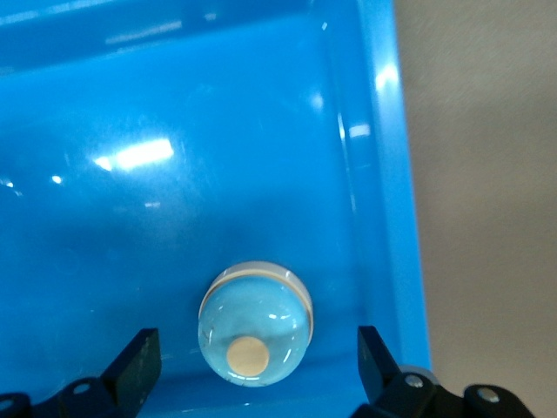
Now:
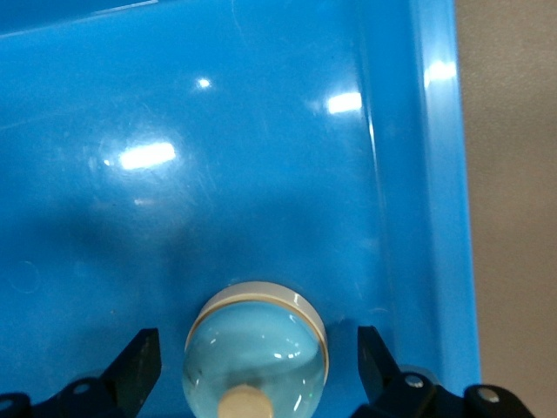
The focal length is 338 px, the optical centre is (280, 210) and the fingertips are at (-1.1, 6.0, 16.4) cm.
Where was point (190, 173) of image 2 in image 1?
[199, 175]
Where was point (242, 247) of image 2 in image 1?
[243, 234]
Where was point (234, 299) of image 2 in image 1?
[237, 274]
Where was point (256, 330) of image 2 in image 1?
[255, 297]
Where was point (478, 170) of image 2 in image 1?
[428, 168]
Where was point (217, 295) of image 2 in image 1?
[223, 273]
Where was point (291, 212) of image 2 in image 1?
[282, 203]
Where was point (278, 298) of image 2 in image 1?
[272, 273]
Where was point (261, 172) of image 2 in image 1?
[257, 170]
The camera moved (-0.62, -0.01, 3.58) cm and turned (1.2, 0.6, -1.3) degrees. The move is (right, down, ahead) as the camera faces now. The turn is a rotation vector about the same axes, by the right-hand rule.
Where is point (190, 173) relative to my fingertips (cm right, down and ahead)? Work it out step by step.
Same point in image 1: (199, 175)
Lens distortion: small
Corrected for the turn = (199, 175) rotated by (-1.2, -0.6, 1.3) degrees = (196, 180)
Disparity in y = 180 - 173 = 7 px, too small to triangulate
Depth by eye ≈ 15.0 cm
Right of the camera = (x - centre x) · depth / focal length = (190 - 280) · 15.0 / 338 = -4.0 cm
Down from the camera = (y - centre y) · depth / focal length = (173 - 210) · 15.0 / 338 = -1.6 cm
From the fingertips = (right, down, depth) - fingertips = (-4.0, -1.6, 15.0) - (-1.1, 6.0, 16.4) = (-2.9, -7.6, -1.4) cm
Between the fingers? no
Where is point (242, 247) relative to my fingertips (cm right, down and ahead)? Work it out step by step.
Same point in image 1: (243, 234)
Lens distortion: small
Corrected for the turn = (243, 234) rotated by (-1.2, -0.6, 1.3) degrees = (239, 240)
Disparity in y = 240 - 247 = -7 px, too small to triangulate
Depth by eye ≈ 15.4 cm
Right of the camera = (x - centre x) · depth / focal length = (242 - 280) · 15.4 / 338 = -1.7 cm
Down from the camera = (y - centre y) · depth / focal length = (247 - 210) · 15.4 / 338 = 1.7 cm
From the fingertips = (right, down, depth) - fingertips = (-1.7, 1.7, 15.4) - (-1.1, 6.0, 16.4) = (-0.6, -4.3, -1.0) cm
Between the fingers? no
